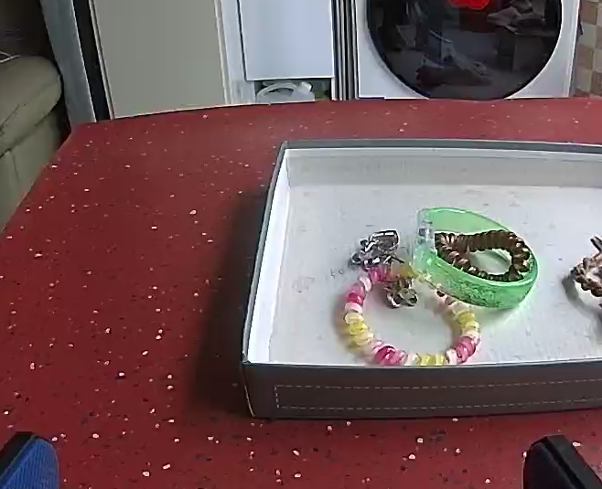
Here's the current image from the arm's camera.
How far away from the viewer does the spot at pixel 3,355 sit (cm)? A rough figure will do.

The camera is separated from the spot at pixel 3,355 by 28 cm.

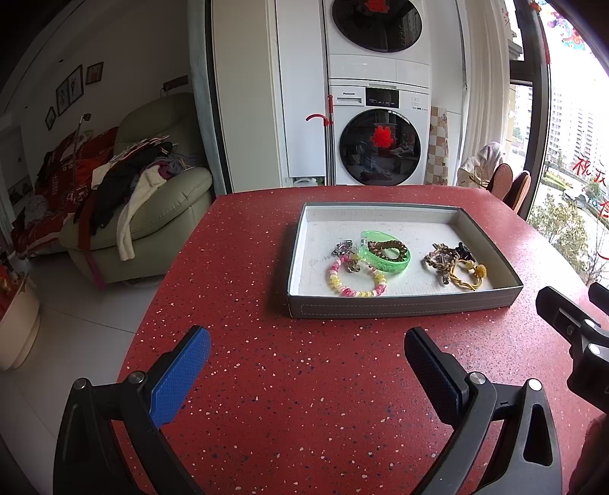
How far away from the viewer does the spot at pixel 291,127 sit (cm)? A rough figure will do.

The camera is separated from the spot at pixel 291,127 by 119 cm.

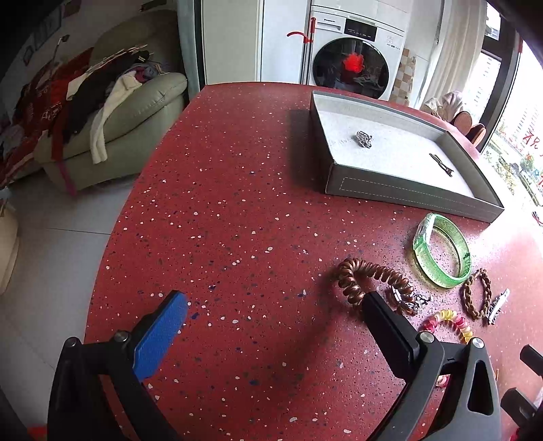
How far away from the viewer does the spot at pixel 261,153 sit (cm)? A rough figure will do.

The camera is separated from the spot at pixel 261,153 by 22 cm.

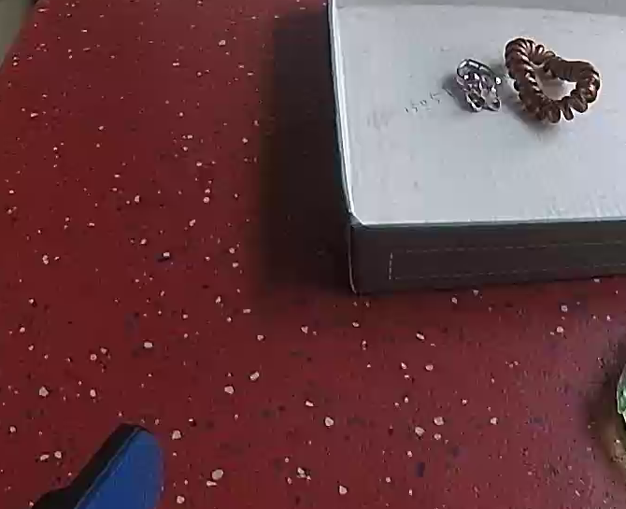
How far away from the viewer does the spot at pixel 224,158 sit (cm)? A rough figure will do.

The camera is separated from the spot at pixel 224,158 by 24 cm.

